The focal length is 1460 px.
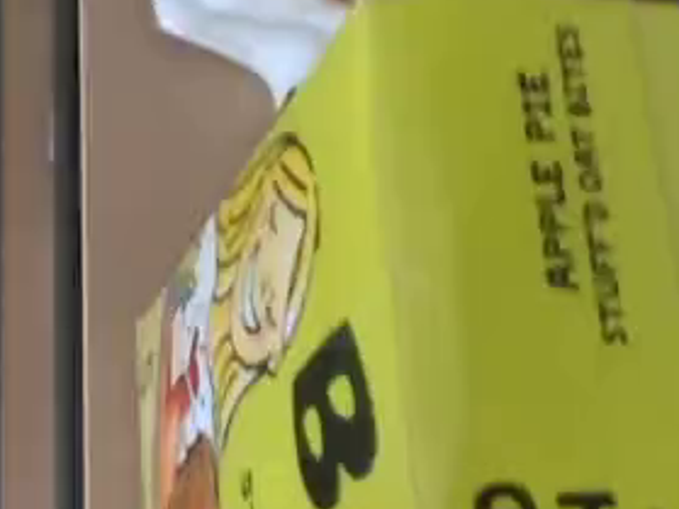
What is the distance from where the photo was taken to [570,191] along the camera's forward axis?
0.177 m

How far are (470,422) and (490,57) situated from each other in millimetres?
46

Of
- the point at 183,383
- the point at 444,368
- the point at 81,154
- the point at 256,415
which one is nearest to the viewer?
the point at 444,368

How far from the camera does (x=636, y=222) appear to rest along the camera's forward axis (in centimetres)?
17.8

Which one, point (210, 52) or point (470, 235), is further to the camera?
point (210, 52)

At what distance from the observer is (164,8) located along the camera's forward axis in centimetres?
33.4

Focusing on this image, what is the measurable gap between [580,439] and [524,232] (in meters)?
0.025

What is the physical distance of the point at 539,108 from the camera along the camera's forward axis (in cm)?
18.0

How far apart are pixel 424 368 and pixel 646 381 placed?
0.026m

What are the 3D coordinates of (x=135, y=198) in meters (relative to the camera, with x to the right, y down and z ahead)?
(-0.046, -0.013, 0.326)

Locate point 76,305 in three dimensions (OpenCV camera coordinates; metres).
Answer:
(-0.060, 0.012, 0.329)

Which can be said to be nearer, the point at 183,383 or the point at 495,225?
the point at 495,225

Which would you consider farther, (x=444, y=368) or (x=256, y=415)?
(x=256, y=415)

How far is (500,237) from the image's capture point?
173 millimetres

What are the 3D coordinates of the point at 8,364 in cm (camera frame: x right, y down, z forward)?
(-22.0, 7.3, 96.2)

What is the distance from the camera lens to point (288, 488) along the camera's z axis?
0.196 metres

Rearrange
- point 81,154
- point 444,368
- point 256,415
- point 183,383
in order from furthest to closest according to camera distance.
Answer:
point 81,154 > point 183,383 > point 256,415 > point 444,368

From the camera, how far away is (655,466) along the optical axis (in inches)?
6.60

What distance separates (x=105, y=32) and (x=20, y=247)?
677 millimetres

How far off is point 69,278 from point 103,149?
3.5 centimetres

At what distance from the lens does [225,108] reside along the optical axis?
33.9 cm

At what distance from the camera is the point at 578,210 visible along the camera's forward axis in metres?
0.176
